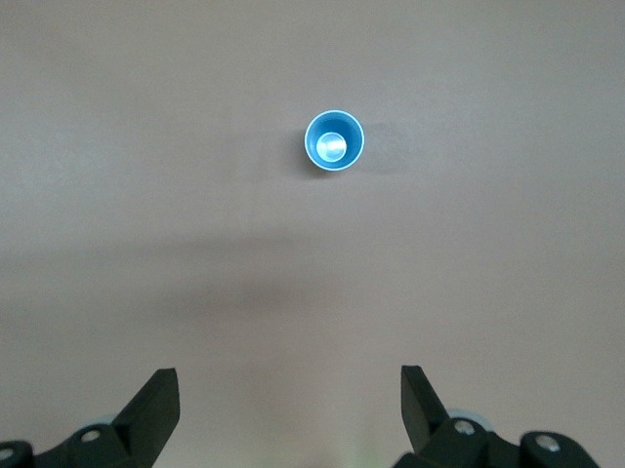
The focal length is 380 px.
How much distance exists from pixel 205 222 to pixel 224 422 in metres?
0.370

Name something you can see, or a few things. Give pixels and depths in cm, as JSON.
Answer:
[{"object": "cup", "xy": [335, 142], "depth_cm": 58.9}]

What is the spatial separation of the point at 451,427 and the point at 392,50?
594 millimetres

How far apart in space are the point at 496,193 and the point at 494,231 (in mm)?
63

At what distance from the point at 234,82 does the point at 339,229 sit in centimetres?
28.9

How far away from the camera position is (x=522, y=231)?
0.622 meters

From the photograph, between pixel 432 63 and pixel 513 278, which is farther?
pixel 513 278

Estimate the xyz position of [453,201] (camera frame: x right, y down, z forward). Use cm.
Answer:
(22.7, -5.6, 61.7)

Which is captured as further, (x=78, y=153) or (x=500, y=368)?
(x=500, y=368)

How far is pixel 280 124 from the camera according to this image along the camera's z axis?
605 mm

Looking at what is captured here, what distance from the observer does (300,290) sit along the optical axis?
646 mm

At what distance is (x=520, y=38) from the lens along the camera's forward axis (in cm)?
57.6

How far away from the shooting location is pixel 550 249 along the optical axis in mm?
625

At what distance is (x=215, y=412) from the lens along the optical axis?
685mm

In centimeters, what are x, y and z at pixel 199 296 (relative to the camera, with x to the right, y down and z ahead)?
(-19.9, 10.6, 65.2)

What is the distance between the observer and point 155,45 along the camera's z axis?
1.937 feet

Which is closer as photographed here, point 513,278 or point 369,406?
point 513,278

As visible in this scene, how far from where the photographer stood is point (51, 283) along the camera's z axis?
2.148ft
